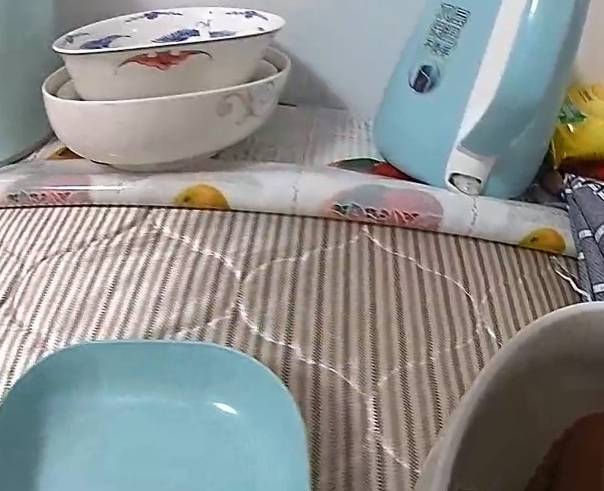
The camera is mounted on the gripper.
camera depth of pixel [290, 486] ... 16.6 cm
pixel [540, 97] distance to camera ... 25.5 cm
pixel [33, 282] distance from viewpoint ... 27.7 cm
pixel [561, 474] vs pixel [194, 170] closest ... pixel [561, 474]
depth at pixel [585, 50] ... 41.9 cm
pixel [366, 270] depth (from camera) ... 30.2 cm
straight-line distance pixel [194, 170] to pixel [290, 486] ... 23.8 cm
